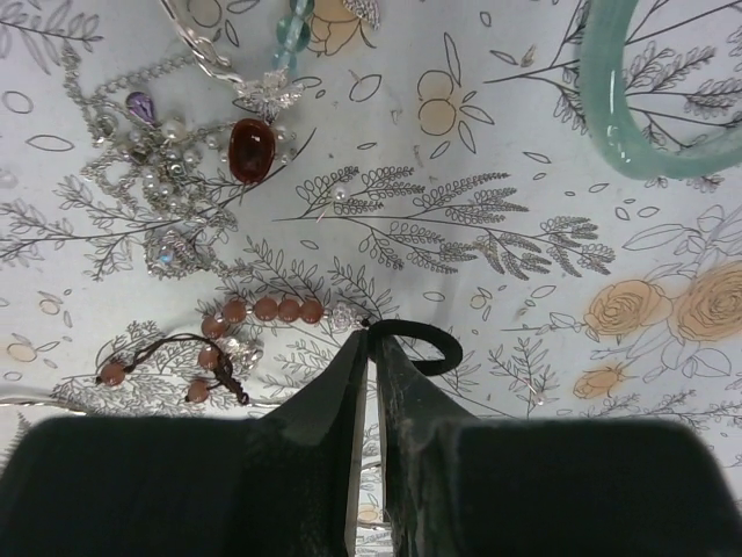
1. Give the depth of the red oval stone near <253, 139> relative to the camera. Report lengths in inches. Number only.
4.7
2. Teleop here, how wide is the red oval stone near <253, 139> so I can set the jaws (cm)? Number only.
1.2
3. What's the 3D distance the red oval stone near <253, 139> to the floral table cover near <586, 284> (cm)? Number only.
12.2
